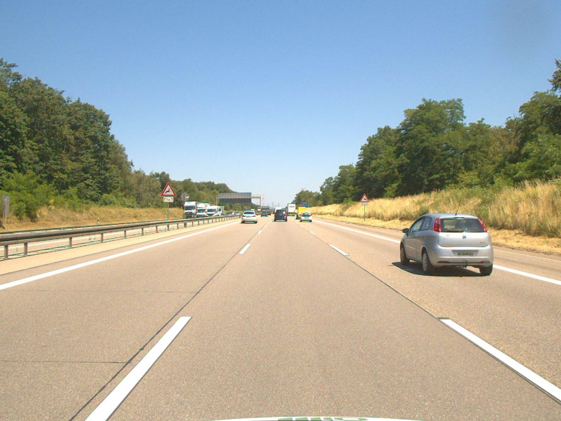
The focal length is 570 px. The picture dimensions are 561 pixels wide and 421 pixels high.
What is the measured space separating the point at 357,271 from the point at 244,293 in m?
4.81

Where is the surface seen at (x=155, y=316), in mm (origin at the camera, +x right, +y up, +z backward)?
(-1787, -1441, -8146)

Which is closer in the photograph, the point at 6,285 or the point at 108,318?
the point at 108,318

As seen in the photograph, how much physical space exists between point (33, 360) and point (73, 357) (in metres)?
0.38

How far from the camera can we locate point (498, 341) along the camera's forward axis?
6.68 meters

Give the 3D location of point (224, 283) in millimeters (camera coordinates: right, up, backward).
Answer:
(-1157, -1442, -11687)

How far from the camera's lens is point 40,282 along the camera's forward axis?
11.8 meters

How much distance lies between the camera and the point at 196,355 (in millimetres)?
6027

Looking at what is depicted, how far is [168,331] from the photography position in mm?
7201

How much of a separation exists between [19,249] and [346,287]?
14.8m

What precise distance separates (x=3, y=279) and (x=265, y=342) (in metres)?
7.93

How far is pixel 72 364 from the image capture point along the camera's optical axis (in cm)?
563

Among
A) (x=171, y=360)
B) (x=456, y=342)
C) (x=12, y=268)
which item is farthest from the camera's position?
(x=12, y=268)

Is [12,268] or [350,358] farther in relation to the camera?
[12,268]

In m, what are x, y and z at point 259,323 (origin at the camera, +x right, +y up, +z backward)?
(-0.28, -1.45, -7.64)

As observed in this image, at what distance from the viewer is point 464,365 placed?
5.69m

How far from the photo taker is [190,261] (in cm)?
1662

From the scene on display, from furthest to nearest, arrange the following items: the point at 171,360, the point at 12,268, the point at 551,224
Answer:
the point at 551,224 → the point at 12,268 → the point at 171,360

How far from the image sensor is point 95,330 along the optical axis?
7162 millimetres

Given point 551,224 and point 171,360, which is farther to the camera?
point 551,224

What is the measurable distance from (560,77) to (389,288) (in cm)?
5293

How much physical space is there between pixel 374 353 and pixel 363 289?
4.82m

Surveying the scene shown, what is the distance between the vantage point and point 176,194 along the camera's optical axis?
42959 mm
